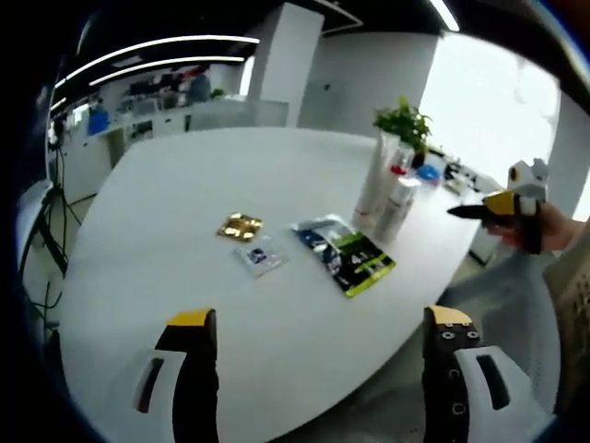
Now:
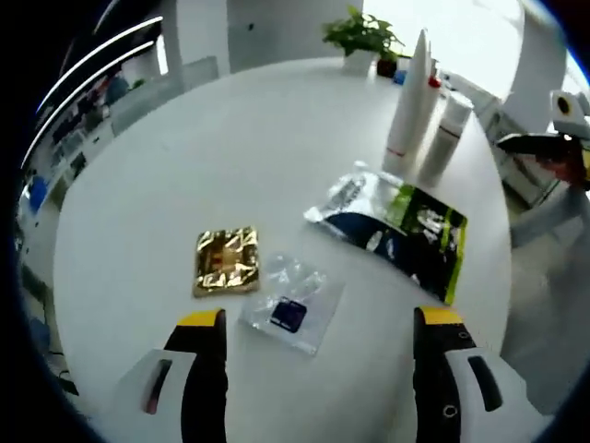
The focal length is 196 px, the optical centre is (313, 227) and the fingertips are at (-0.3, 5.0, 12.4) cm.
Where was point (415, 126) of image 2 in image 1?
[376, 197]
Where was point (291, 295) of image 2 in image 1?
[263, 249]
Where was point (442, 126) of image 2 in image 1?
[390, 198]
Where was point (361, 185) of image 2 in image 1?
[330, 224]
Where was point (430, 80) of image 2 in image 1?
[393, 167]
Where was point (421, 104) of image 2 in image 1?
[381, 182]
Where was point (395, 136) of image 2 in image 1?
[360, 200]
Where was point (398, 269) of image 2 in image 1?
[325, 265]
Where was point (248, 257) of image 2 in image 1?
[254, 230]
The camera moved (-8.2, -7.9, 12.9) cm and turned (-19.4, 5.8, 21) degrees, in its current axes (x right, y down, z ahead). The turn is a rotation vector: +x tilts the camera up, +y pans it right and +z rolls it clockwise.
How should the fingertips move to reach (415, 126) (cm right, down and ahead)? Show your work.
Same point in image 1: (376, 197)
Lens distortion: too large to triangulate
Depth ≈ 17.1 cm
Right of the camera ≈ 11.0 cm
Down from the camera ≈ -10.8 cm
Offset = (right, down, depth) - fingertips = (11.0, -10.8, 17.1) - (-0.3, 5.0, 12.4) = (11.3, -15.8, 4.7) cm
Between the fingers? no
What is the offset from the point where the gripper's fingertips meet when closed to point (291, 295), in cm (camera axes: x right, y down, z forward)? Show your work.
Same point in image 1: (263, 249)
Lens distortion: small
With the camera's turn undone = (263, 249) rotated by (19.4, -5.8, -21) degrees = (241, 204)
Disparity in y = 204 - 295 = -91 px
Pixels from centre = 204 - 227 = -23 px
Depth = (focal length * move down - pixels from centre * move ahead) / disparity = (196 * (-7.9) - (-23) * 12.9) / (-91) = (-1548.4 - (-296.7)) / (-91) = -1251.7 / (-91) = 13.8 cm
Right of the camera ≈ -1.7 cm
Down from the camera ≈ 5.0 cm
Offset = (right, down, depth) - fingertips = (-1.7, 5.0, 13.8) - (-0.3, 5.0, 12.4) = (-1.4, 0.0, 1.4) cm
Between the fingers? maybe
